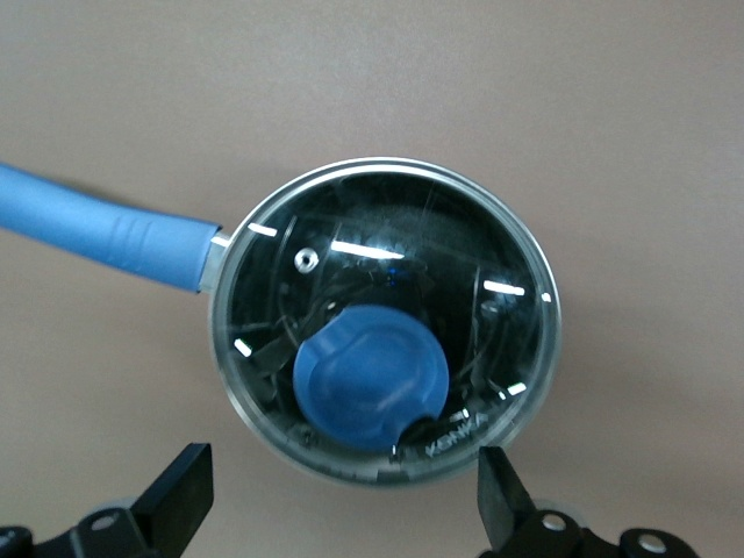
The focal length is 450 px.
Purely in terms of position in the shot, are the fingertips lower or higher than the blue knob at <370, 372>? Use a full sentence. In the shot, the fingertips appear lower than the blue knob at <370, 372>.
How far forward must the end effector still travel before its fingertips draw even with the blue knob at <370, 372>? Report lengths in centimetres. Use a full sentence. Ignoring sideways offset, the blue knob at <370, 372> is ahead of the fingertips along the approach axis by 1.6 cm.
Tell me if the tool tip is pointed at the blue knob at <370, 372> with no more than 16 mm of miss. No
